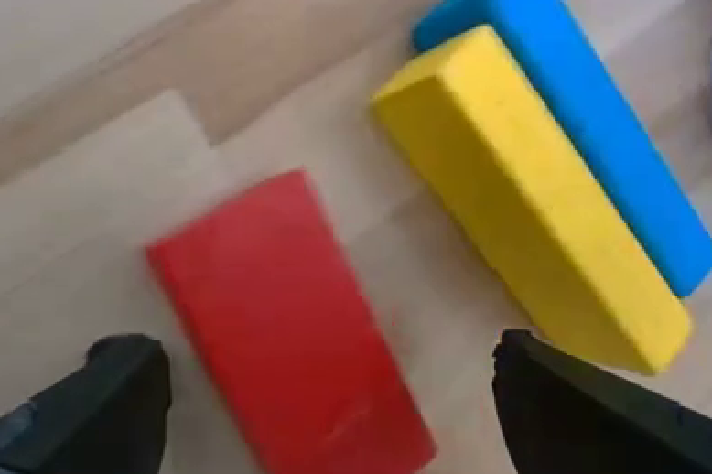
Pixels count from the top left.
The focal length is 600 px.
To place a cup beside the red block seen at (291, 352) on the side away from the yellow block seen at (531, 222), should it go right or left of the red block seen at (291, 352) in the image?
Left
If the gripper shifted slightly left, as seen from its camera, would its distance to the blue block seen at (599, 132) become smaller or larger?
Larger
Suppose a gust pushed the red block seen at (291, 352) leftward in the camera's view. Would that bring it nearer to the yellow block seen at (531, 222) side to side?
No
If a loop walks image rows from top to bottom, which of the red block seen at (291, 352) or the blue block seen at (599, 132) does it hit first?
The blue block
